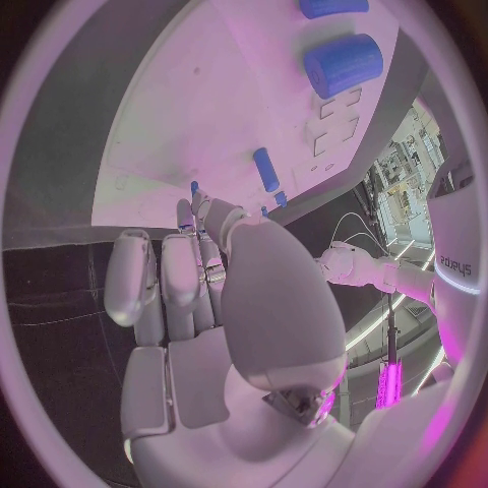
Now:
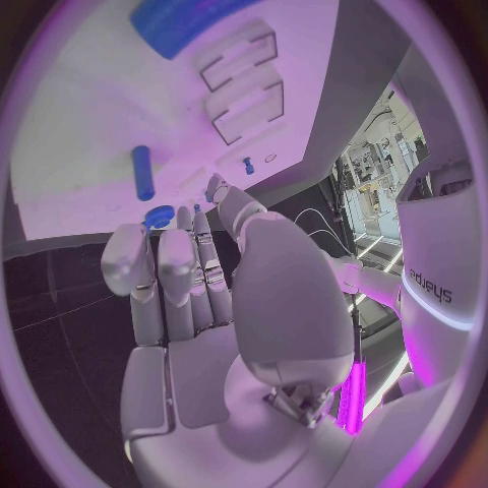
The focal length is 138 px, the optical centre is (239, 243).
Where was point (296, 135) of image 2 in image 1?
[349, 148]
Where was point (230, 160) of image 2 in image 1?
[304, 167]
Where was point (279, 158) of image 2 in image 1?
[333, 166]
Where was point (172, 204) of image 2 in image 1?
[245, 204]
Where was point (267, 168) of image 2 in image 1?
[324, 175]
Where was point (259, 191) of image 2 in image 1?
[308, 196]
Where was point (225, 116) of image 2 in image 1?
[323, 136]
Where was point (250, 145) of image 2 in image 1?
[320, 157]
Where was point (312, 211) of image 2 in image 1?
[353, 215]
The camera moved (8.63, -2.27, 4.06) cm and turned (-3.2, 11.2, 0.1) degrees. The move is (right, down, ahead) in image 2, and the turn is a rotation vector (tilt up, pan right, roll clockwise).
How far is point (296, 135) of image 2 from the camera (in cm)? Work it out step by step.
Same point in image 1: (349, 148)
Lens distortion: too large to triangulate
Depth: about 19.1 cm
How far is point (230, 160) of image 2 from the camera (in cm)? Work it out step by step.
Same point in image 1: (304, 167)
Lens distortion: too large to triangulate
Depth: about 19.3 cm
